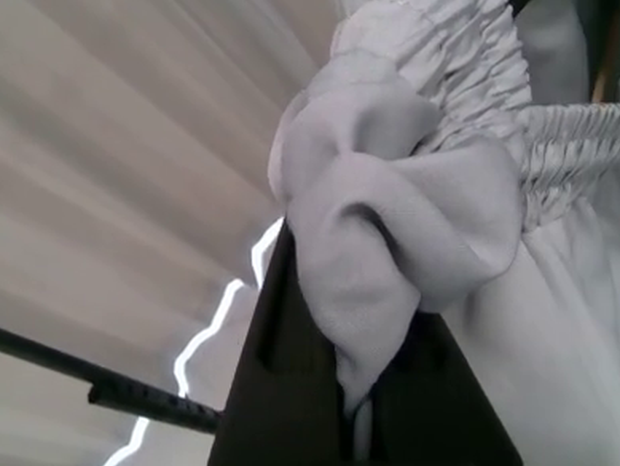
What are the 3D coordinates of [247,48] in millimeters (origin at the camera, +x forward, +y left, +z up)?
(1327, 162, 475)

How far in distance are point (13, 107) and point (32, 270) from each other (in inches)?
14.43

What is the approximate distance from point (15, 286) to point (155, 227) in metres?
0.35

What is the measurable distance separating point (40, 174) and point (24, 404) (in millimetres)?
587

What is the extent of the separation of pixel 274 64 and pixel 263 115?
139mm

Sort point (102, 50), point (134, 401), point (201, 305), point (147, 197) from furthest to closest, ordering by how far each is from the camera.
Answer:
1. point (201, 305)
2. point (147, 197)
3. point (102, 50)
4. point (134, 401)

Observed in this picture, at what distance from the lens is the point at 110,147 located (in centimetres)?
118.2

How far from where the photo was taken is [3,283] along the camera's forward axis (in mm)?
1111

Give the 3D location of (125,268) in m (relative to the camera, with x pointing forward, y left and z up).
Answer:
(1.311, 0.475, -0.092)

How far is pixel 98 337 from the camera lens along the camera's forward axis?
1329mm

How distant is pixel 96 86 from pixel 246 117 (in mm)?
413

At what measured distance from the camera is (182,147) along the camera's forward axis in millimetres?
1304

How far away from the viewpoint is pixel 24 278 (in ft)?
3.75

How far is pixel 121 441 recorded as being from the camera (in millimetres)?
1504

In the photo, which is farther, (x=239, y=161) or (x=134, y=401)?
(x=239, y=161)

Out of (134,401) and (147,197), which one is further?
(147,197)

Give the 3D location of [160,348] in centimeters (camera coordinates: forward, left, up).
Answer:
(148.7, 43.5, -33.4)

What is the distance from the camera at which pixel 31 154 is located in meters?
1.06

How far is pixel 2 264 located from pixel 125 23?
58.9 cm

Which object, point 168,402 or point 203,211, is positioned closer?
point 168,402

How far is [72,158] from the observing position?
1.13m

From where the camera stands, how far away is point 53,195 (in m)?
1.12

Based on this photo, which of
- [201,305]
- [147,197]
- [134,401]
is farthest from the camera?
[201,305]
